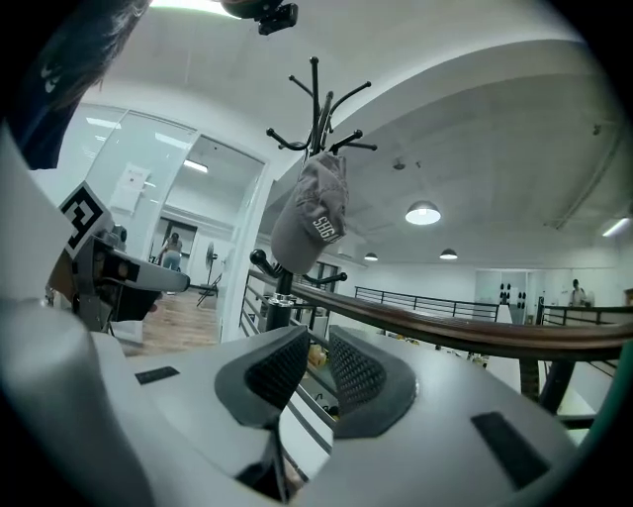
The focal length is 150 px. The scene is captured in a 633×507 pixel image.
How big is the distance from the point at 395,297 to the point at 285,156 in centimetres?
609.7

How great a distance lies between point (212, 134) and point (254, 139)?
1.748 ft

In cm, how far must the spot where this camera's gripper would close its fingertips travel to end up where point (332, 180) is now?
22.9

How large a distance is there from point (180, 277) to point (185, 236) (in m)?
4.922

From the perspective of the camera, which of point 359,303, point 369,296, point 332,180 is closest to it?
point 332,180

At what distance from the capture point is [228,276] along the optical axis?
1.567m

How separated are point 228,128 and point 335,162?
2.058 metres

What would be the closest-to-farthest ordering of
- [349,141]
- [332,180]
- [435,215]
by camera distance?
[332,180] → [349,141] → [435,215]

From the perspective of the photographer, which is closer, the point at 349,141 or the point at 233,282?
the point at 349,141

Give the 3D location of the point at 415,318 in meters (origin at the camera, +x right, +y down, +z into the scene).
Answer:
(0.281, 0.186, 0.360)

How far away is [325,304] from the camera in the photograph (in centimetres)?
66.0

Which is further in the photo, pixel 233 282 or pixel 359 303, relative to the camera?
pixel 233 282

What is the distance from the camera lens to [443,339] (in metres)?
0.283

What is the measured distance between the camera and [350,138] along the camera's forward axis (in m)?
0.301

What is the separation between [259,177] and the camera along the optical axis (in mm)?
1685

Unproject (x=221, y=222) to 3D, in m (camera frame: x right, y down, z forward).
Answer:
(-2.631, -0.841, 3.653)

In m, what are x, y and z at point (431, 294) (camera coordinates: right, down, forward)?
(4.045, 1.469, 4.411)

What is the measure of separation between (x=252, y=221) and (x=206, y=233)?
3.186 meters

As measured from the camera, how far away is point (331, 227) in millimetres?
250

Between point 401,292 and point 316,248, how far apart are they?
20.711 feet

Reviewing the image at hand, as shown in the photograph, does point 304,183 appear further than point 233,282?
No

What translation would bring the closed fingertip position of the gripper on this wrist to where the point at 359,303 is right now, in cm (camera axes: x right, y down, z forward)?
(16.9, 13.9, 43.3)

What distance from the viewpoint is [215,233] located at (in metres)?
3.779

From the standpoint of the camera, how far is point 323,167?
248mm

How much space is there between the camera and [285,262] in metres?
0.283

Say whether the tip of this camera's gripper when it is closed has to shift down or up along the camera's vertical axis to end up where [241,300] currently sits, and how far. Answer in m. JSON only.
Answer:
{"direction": "down", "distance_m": 0.482}

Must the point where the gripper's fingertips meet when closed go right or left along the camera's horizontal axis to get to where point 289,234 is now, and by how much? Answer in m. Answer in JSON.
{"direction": "left", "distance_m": 0.044}
